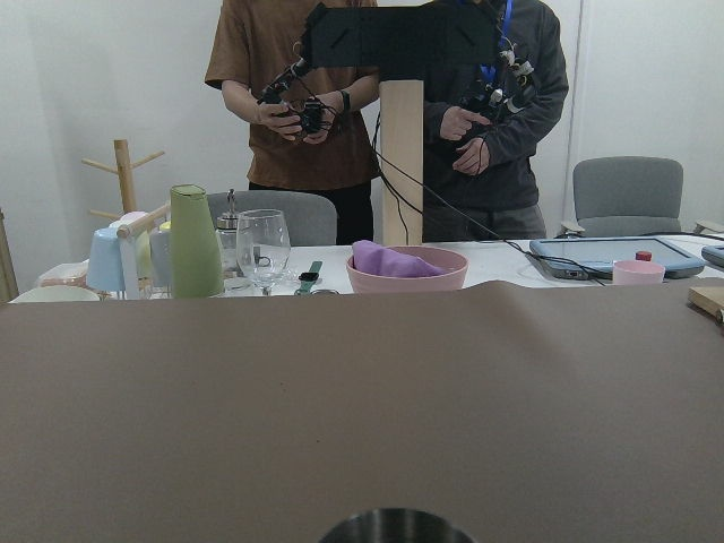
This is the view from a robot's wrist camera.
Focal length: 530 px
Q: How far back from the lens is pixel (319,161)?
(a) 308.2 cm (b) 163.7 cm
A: (b)
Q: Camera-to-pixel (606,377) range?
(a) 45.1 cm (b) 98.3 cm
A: (a)
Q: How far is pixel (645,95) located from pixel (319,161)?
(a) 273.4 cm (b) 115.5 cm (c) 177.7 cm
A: (c)
